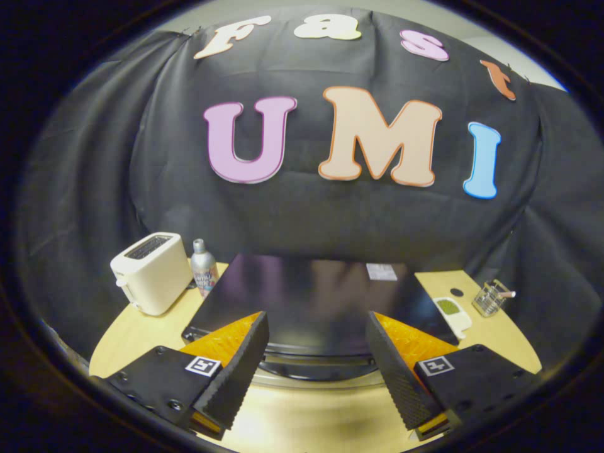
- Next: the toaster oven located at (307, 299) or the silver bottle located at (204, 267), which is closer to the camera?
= toaster oven
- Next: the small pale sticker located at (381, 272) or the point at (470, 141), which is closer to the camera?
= small pale sticker located at (381, 272)
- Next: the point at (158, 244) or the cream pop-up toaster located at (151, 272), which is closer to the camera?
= cream pop-up toaster located at (151, 272)
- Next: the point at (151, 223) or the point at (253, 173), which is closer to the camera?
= point at (253, 173)
